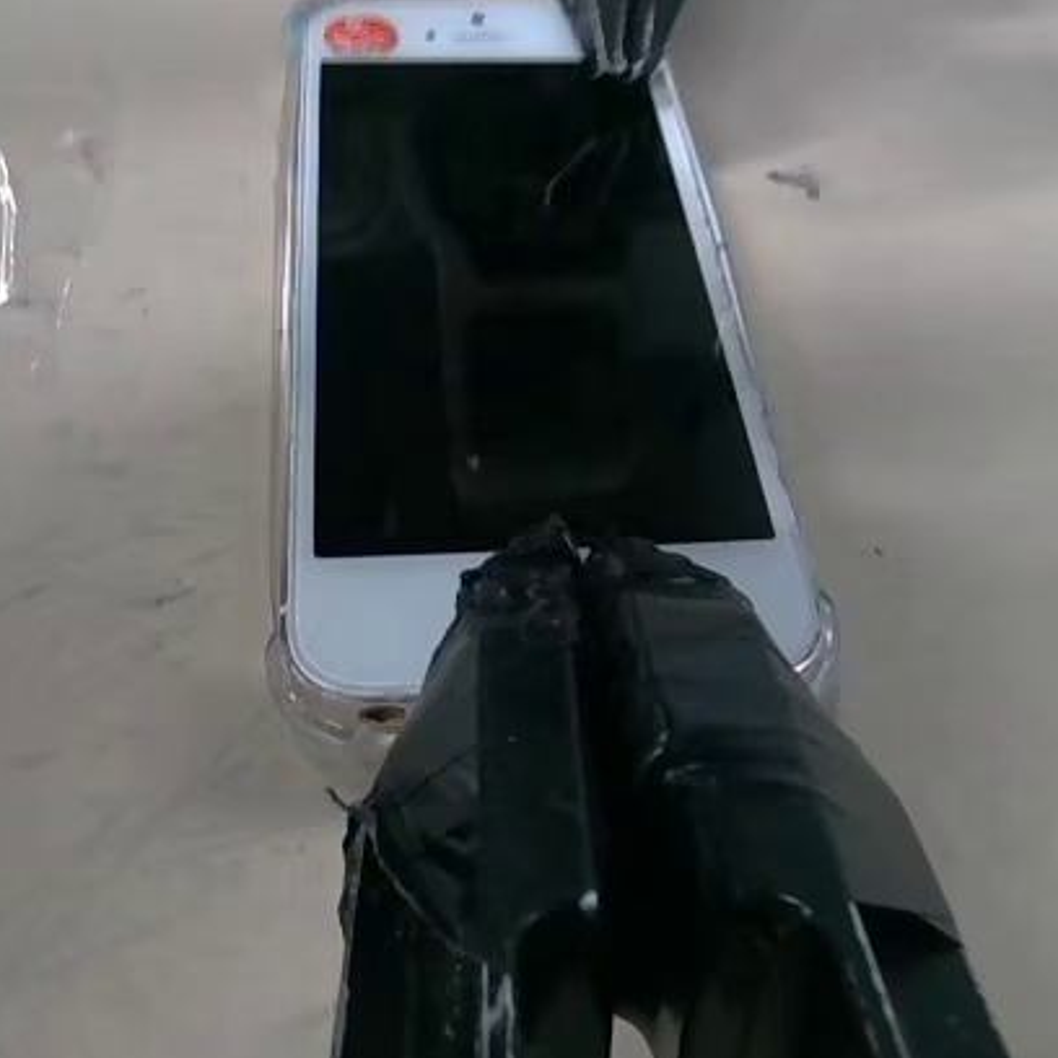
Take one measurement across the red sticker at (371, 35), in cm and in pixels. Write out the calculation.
Physical size ≈ 1.1 cm
Edge pixels: (325, 35), (398, 35)
Apparent size = 398 - 325 = 73 px
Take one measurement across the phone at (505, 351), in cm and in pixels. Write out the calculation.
Physical size ≈ 5.7 cm
Edge pixels: (279, 376), (740, 327)
Apparent size = √((740 - 279)² + (376 - 327)²) = 464 px
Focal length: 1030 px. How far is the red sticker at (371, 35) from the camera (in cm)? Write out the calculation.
Depth = focal length · physical size / apparent size = 1030 · 1.1 / 73 = 15.5 cm
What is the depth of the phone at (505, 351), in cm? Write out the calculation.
Depth = focal length · physical size / apparent size = 1030 · 5.7 / 464 = 12.7 cm
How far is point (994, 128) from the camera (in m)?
0.15
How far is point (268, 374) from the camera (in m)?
0.13
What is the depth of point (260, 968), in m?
0.10
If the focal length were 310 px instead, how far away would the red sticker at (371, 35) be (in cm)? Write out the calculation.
Depth = focal length · physical size / apparent size = 310 · 1.1 / 73 = 4.7 cm
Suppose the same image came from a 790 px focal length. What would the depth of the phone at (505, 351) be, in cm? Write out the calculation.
Depth = focal length · physical size / apparent size = 790 · 5.7 / 464 = 9.7 cm
